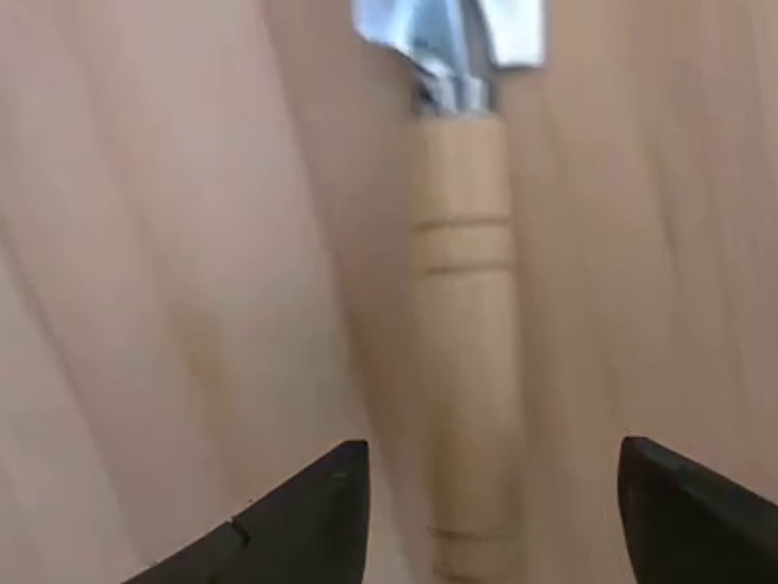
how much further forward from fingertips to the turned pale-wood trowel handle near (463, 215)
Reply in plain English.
Moving straight along its axis, the tool tip reaches the level of the turned pale-wood trowel handle near (463, 215) after 0.6 centimeters.

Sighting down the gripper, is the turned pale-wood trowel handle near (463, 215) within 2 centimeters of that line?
No

